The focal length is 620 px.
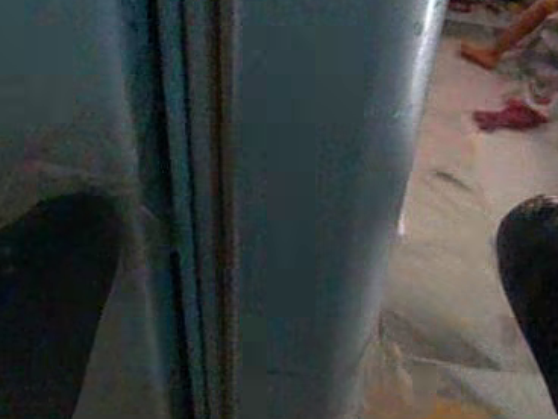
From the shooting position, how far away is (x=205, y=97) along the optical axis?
8.4 centimetres

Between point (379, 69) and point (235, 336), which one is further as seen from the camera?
point (235, 336)

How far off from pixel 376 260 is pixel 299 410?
0.126ft

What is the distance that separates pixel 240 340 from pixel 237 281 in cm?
1.6

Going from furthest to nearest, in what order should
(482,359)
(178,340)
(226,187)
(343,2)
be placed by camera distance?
(482,359), (178,340), (226,187), (343,2)

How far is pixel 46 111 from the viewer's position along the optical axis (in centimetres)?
8.4

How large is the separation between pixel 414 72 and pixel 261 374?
0.066 m

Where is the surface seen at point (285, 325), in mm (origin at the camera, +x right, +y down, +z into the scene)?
(1, 21, 110)

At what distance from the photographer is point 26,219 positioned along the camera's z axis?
3.45 inches

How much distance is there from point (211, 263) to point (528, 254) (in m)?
0.050

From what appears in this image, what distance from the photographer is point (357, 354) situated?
126 mm

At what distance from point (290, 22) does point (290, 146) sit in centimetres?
1.8

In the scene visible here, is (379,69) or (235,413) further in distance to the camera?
(235,413)

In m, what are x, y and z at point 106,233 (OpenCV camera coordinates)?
(-0.026, 0.004, 0.094)

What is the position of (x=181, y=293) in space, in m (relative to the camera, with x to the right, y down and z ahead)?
(-0.017, 0.015, 0.109)

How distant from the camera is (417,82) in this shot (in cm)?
9.0

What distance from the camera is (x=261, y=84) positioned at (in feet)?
0.259

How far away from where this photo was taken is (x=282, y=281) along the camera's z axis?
0.336 feet

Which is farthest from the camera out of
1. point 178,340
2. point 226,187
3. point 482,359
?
point 482,359

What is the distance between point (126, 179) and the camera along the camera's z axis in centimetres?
9.0

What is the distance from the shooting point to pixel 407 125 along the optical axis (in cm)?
9.5

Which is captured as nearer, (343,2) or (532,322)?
(343,2)

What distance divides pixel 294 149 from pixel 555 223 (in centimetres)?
3.8
